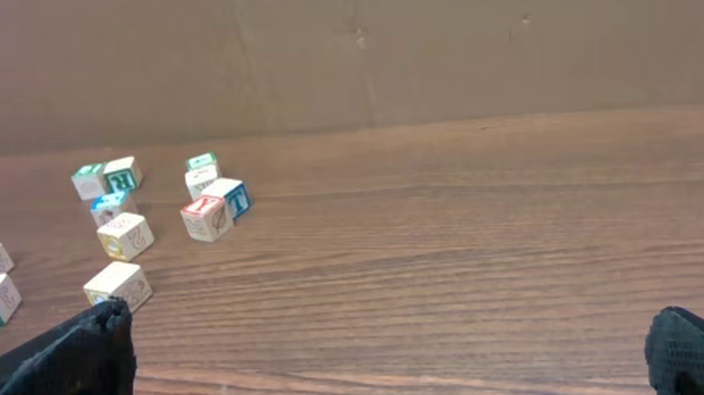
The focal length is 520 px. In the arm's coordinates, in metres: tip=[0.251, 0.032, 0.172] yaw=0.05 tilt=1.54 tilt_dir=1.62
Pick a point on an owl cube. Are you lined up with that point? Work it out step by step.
Owl cube: at (124, 233)
Spot straight below the gripper: below the image
Offset right in the image ≈ -0.275 m
Offset up in the image ≈ 0.301 m
Image right, in the arm's axes = (cos(yaw), sin(yaw)) = (cos(0.05), sin(0.05)) = (0.999, 0.050)
Image up, in the arm's axes = (-sin(yaw), cos(yaw)) = (-0.050, 0.999)
Move = offset right × image right + offset up × image up = -0.275 × (0.999, 0.050) + 0.301 × (-0.050, 0.999) = (-0.290, 0.287) m
New position = tip + move = (0.251, 0.032) + (-0.290, 0.287) = (-0.039, 0.319) m
Distance to move = √((-0.290)² + 0.287²) = 0.408 m
Lined up (within 0.02 m)? 0.408 ≥ 0.02, so no
